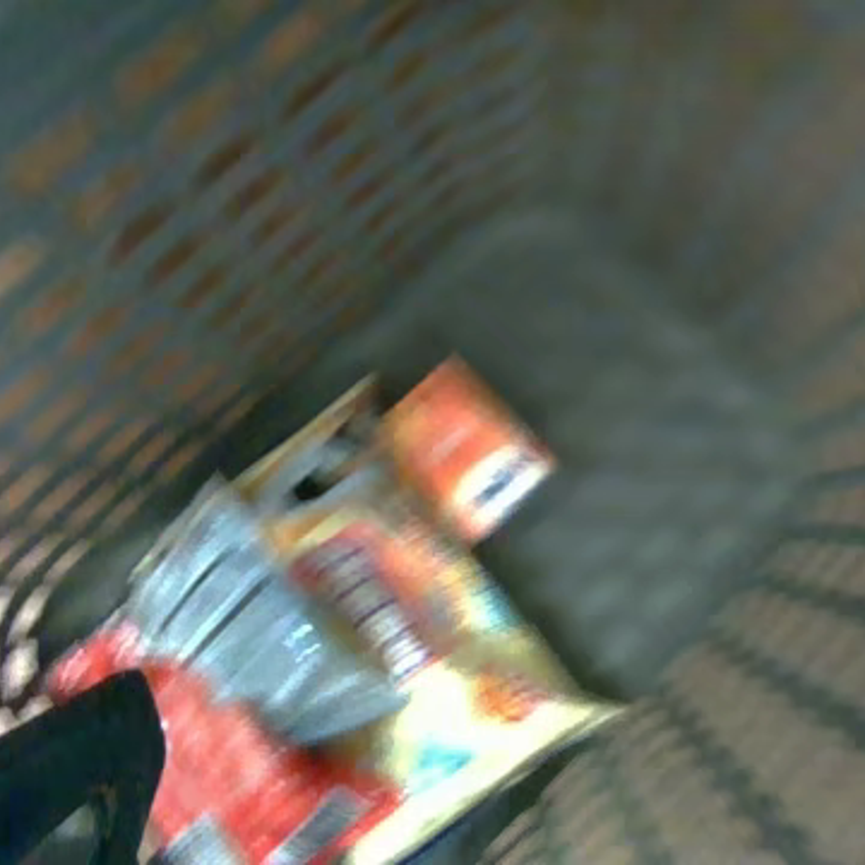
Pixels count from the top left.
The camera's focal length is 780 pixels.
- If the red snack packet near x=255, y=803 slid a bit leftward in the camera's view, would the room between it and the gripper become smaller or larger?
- Larger.
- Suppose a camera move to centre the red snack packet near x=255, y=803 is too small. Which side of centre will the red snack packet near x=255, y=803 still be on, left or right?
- Left.
